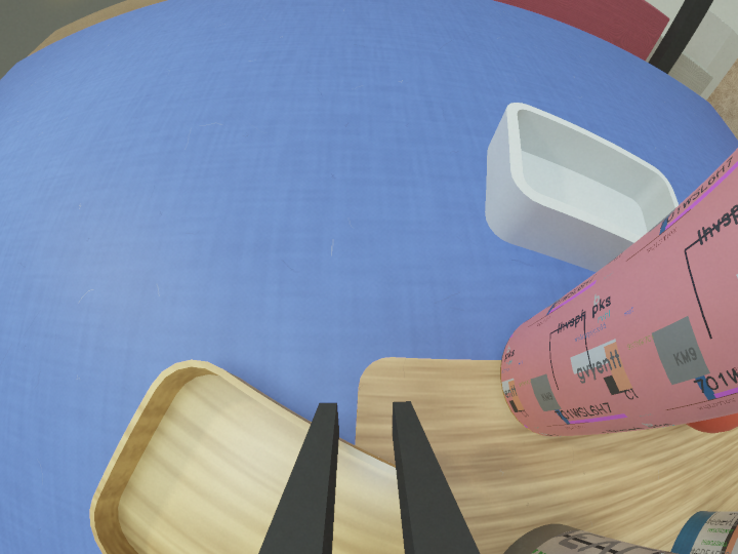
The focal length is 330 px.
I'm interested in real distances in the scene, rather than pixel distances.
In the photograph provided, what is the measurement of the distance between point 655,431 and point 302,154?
243mm

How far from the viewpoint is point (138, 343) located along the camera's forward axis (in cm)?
11.9

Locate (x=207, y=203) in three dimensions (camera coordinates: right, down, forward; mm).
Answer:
(-81, -37, 152)

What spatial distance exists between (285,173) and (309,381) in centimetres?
10.4

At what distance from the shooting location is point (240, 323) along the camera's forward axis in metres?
0.128

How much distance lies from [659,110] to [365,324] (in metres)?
0.470

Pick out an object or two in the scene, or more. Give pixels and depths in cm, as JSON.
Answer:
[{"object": "tray", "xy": [227, 473], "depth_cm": 9.8}, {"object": "can", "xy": [640, 330], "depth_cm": 5.4}]

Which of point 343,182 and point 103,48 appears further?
point 103,48

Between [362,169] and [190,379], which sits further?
[362,169]

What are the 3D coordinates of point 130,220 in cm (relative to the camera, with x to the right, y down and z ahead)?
(-12.7, -3.0, 14.4)

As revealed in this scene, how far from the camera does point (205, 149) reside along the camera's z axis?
16.8 cm

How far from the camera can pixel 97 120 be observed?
0.591 ft

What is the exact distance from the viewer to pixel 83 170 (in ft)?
0.518

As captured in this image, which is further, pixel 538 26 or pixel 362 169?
pixel 538 26

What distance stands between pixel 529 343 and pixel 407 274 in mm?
60

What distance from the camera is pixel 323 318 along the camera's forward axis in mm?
132

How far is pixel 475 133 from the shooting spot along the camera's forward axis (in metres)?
0.189

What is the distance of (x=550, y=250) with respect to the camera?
0.493 ft
